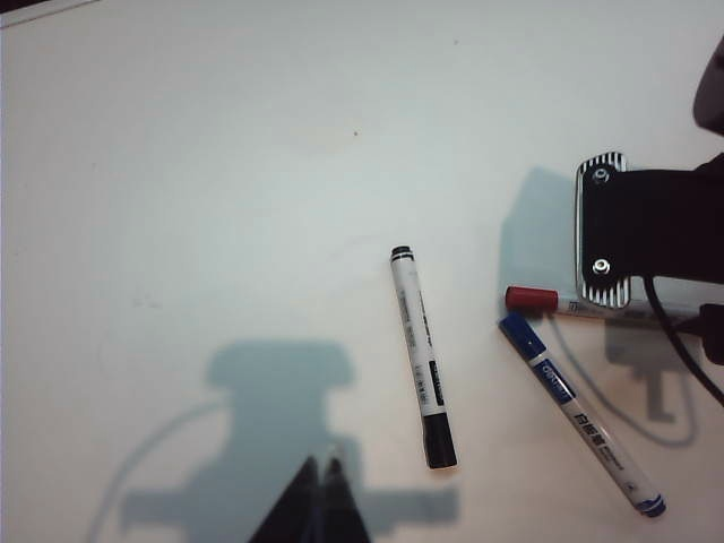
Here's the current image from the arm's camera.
**If you use the black-ended marker near x=436, y=429 as a reference, is the blue marker near x=629, y=477 on the left or the right in the photo?**
right

**Does the red-ended white marker near x=522, y=299 need to move down or up in the image so that it reaches the black-ended marker near x=436, y=429?**
down

**From the camera's view, does the gripper sit left or right of the red-ended white marker near x=522, y=299?**
left

**Which direction on screen, down or up, brings the blue marker near x=629, y=477 to the red-ended white marker near x=522, y=299?**
up

